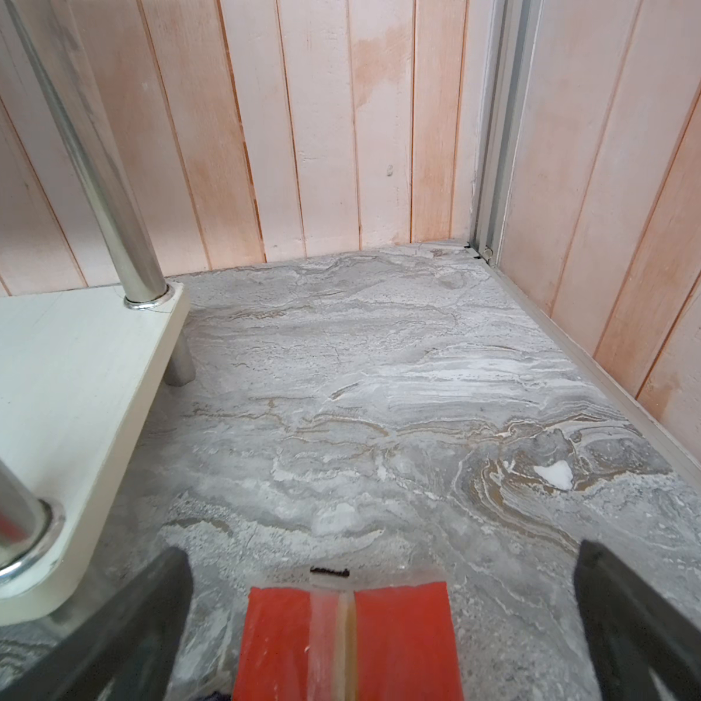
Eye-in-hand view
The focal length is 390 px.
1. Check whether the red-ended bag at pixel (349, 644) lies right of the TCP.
no
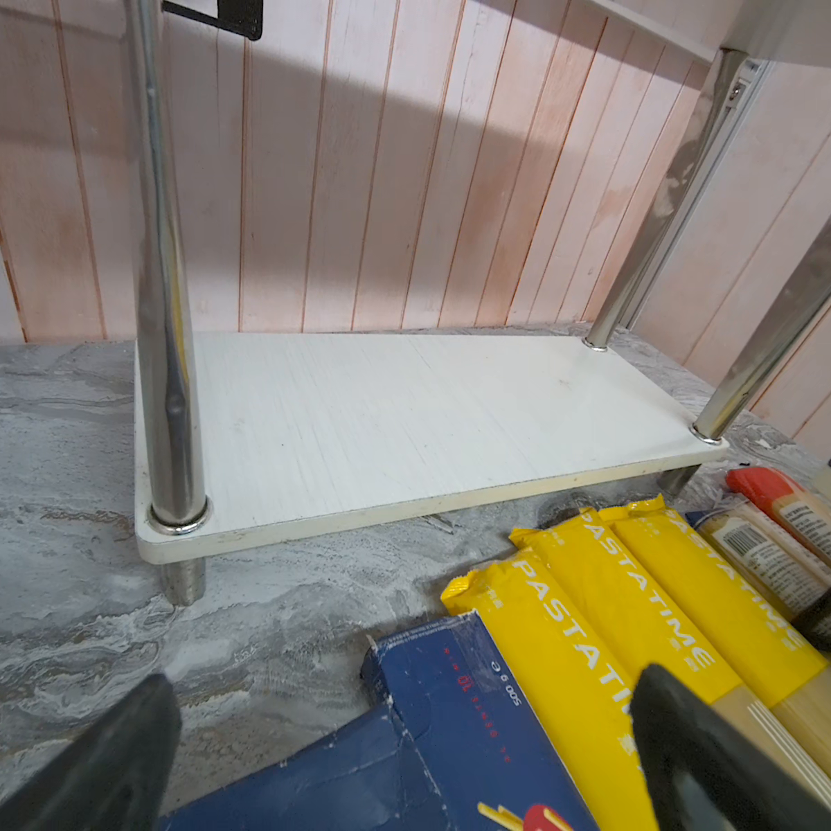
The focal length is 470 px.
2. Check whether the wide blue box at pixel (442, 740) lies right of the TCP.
yes
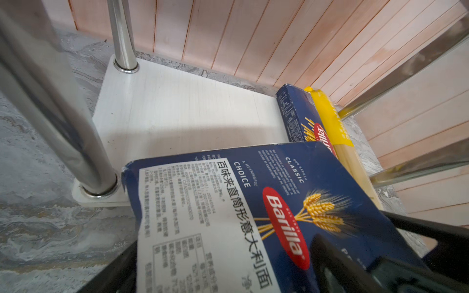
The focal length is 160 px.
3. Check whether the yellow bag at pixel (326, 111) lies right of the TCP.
yes
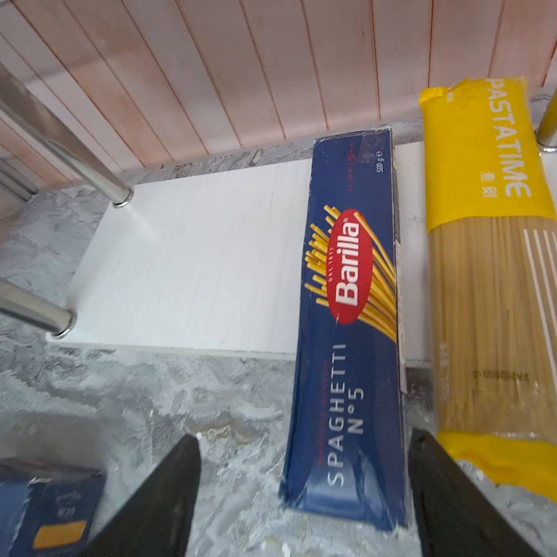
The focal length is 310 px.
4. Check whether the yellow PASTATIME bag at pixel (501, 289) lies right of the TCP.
yes
